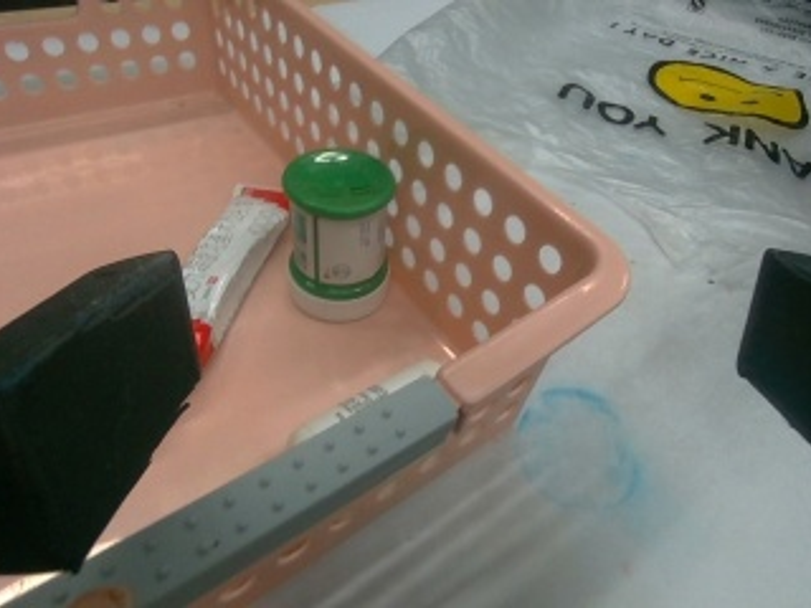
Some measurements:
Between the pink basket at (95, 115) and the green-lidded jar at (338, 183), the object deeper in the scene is the pink basket.
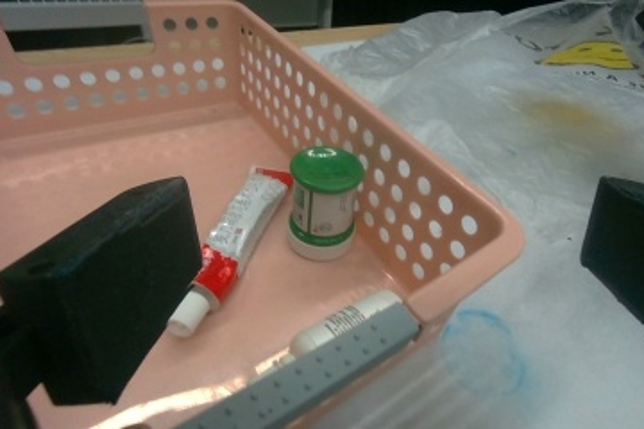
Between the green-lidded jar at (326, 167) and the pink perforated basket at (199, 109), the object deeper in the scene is the pink perforated basket.
